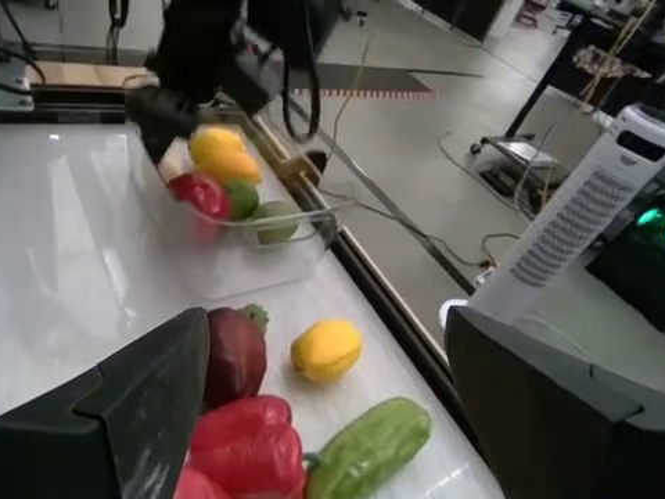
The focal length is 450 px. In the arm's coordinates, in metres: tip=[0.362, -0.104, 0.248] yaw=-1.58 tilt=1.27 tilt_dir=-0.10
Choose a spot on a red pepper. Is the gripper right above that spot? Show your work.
Red pepper: pixel (238, 420)
Where the gripper would land: below the picture
Gap right in the picture: about 0.009 m
Gap up in the picture: about 0.090 m
Picture right, in the arm's axes = (cos(yaw), sin(yaw)) = (cos(-1.58), sin(-1.58)) = (-0.009, -1.000)
Picture up, in the arm's axes = (-sin(yaw), cos(yaw)) = (1.000, -0.009)
Move = gap right * picture right + gap up * picture up = 0.009 * (-0.009, -1.000) + 0.090 * (1.000, -0.009) = (0.090, -0.010) m
New position = tip + move = (0.362, -0.104) + (0.090, -0.010) = (0.452, -0.114) m
Distance to move = sqrt(0.090^2 + (-0.010)^2) = 0.091 m
Lined up (within 0.02 m)? 0.091 >= 0.02, so no
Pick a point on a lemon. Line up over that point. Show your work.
Lemon: pixel (327, 347)
Where the gripper would land: below the picture
Gap right in the picture: about 0.081 m
Gap up in the picture: about 0.174 m
Picture right, in the arm's axes = (cos(yaw), sin(yaw)) = (cos(-1.58), sin(-1.58)) = (-0.009, -1.000)
Picture up, in the arm's axes = (-sin(yaw), cos(yaw)) = (1.000, -0.009)
Move = gap right * picture right + gap up * picture up = 0.081 * (-0.009, -1.000) + 0.174 * (1.000, -0.009) = (0.173, -0.083) m
New position = tip + move = (0.362, -0.104) + (0.173, -0.083) = (0.535, -0.187) m
Distance to move = sqrt(0.173^2 + (-0.083)^2) = 0.192 m
Lined up before the move (within 0.02 m)? 0.192 >= 0.02, so no
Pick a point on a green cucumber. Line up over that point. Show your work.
Green cucumber: pixel (377, 444)
Where the gripper would land: below the picture
Gap right in the picture: about 0.114 m
Gap up in the picture: about 0.093 m
Picture right, in the arm's axes = (cos(yaw), sin(yaw)) = (cos(-1.58), sin(-1.58)) = (-0.009, -1.000)
Picture up, in the arm's axes = (-sin(yaw), cos(yaw)) = (1.000, -0.009)
Move = gap right * picture right + gap up * picture up = 0.114 * (-0.009, -1.000) + 0.093 * (1.000, -0.009) = (0.092, -0.115) m
New position = tip + move = (0.362, -0.104) + (0.092, -0.115) = (0.454, -0.219) m
Distance to move = sqrt(0.092^2 + (-0.115)^2) = 0.147 m
Lined up before the move (within 0.02 m)? 0.147 >= 0.02, so no
